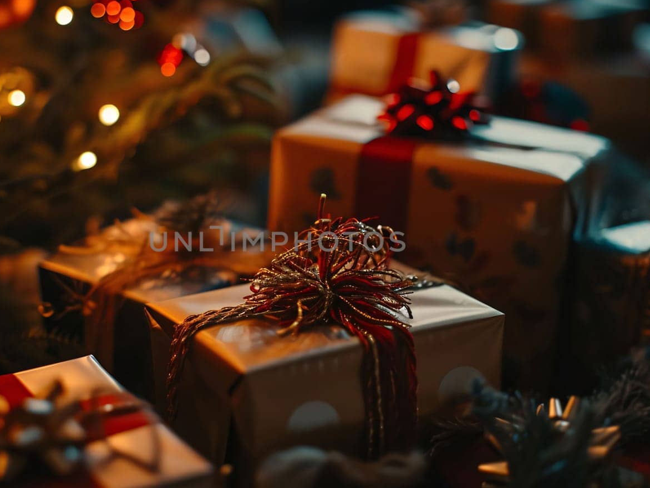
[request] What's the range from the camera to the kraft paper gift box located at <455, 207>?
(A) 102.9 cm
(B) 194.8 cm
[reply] A
